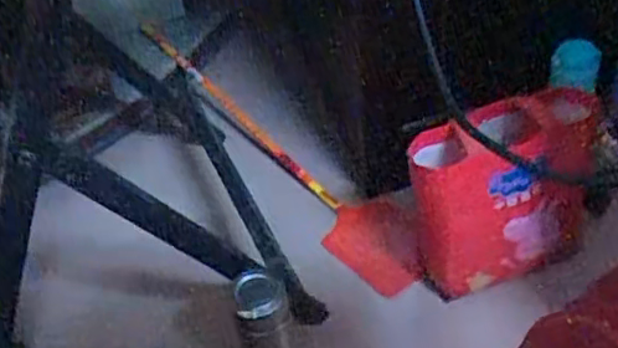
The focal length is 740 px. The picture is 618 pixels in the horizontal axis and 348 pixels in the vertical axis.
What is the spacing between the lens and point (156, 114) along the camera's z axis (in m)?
1.285

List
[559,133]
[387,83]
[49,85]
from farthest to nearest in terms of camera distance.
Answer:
[49,85] → [387,83] → [559,133]

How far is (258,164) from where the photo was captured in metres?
1.226

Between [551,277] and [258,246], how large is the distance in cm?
40.9

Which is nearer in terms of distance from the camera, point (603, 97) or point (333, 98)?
point (603, 97)

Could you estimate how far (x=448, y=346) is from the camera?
1013 millimetres

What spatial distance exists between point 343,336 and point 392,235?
16.7cm

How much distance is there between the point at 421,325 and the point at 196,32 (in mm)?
540

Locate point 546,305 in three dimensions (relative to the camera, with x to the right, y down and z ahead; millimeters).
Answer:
(328, 181, 1027)

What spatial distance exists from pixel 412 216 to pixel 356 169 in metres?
0.149

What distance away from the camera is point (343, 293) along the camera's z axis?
1.042m

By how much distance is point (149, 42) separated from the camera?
1.234 metres

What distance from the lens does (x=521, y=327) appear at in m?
1.024

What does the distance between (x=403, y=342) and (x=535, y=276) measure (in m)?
0.203

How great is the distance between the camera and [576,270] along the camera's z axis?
1.018 metres

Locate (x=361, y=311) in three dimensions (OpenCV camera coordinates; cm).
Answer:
(7.3, 19.0, 103.3)

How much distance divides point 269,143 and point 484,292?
40.4 centimetres

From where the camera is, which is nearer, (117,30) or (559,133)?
(559,133)

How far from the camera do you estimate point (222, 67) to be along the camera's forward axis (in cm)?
115.6

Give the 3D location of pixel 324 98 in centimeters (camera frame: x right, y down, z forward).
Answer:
(2.2, -10.6, 105.5)

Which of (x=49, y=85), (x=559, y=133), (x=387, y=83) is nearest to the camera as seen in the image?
(x=559, y=133)

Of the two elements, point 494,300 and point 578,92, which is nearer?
point 578,92

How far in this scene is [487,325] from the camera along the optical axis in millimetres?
1024
